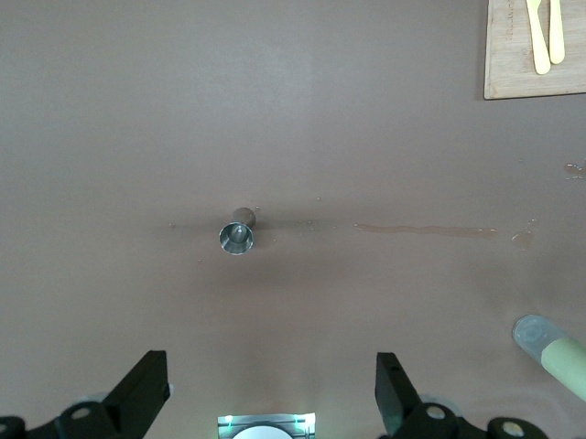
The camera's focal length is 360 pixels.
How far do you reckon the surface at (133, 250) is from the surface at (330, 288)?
around 35.7 centimeters

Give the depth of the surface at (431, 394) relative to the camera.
around 72.0 centimeters

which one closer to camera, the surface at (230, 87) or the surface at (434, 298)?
the surface at (230, 87)

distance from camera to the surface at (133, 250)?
around 61.5 centimeters

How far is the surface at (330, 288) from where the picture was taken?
around 65.1 centimeters

